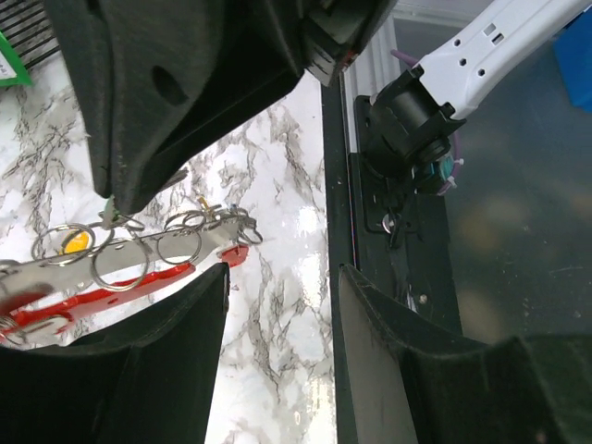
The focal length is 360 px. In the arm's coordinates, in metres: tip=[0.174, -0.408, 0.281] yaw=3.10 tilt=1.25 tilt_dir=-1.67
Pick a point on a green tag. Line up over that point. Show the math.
Green tag: pixel (15, 78)
Going straight down, the gripper lands at: (251, 330)
Offset right in the image ≈ -0.258 m
Offset up in the image ≈ 0.240 m
Image right, in the arm's axes = (cos(yaw), sin(yaw)) = (cos(3.10), sin(3.10)) = (-0.999, 0.042)
Image up, in the arm's axes = (-sin(yaw), cos(yaw)) = (-0.042, -0.999)
Move = offset right × image right + offset up × image up = -0.258 × (-0.999, 0.042) + 0.240 × (-0.042, -0.999) = (0.248, -0.251) m
Goal = tip + move = (0.174, -0.408) + (0.248, -0.251) = (0.422, -0.659) m
Length of the move = √(0.248² + (-0.251)²) = 0.353 m
Lined up before moving (within 0.02 m)? 0.353 ≥ 0.02, so no
